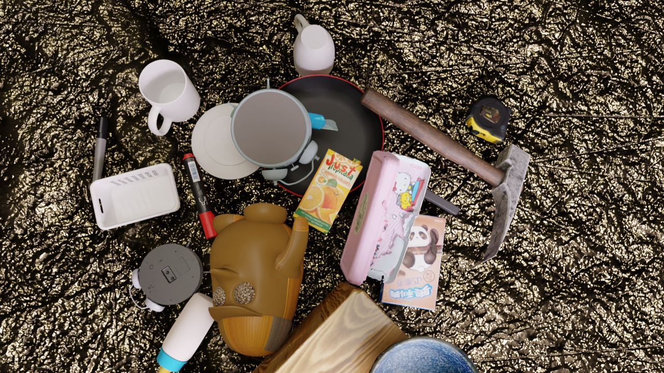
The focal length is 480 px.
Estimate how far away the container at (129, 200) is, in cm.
76.9
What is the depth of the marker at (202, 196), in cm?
78.7
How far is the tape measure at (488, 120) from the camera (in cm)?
81.9
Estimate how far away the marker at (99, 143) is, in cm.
79.2
